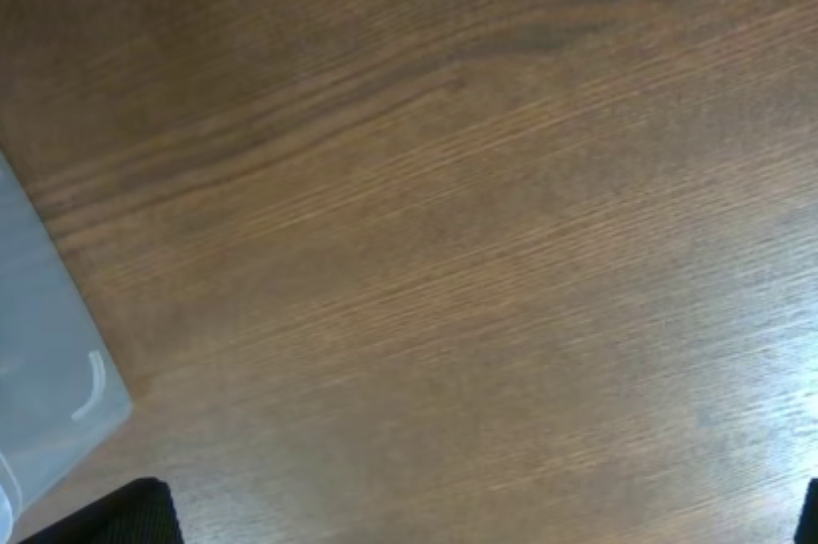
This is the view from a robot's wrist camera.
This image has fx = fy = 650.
Q: How far across, left or right, is the container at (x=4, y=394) from the jaws? No need to be exact.
A: Something like 0.18 m left.
Q: Ignoring left-right and up-down, how far ahead of the fingers along the approach axis is the container? No need to be exact.
A: 0.13 m forward.
